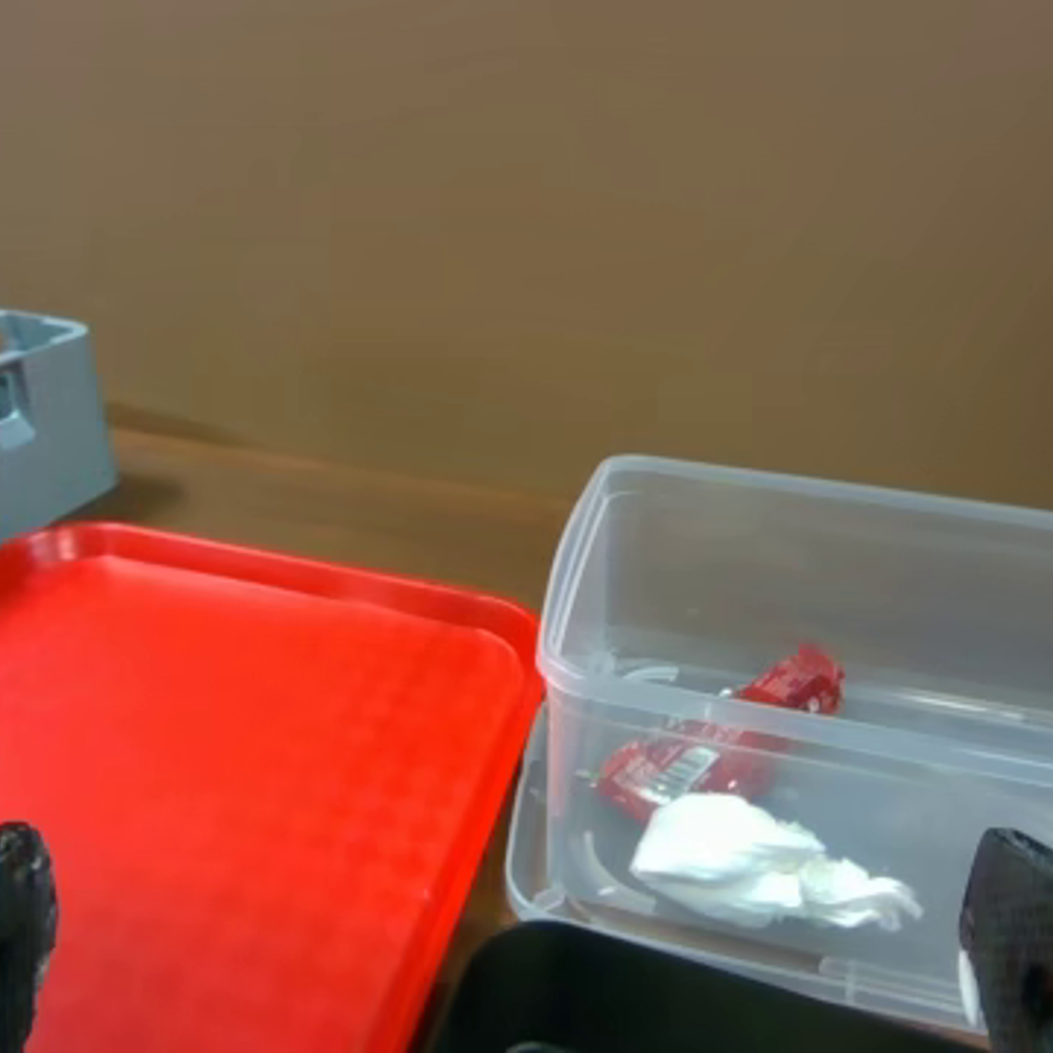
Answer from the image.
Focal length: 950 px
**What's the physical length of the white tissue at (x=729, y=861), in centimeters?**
7.1 centimeters

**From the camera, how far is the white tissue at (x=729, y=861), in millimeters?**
294 millimeters

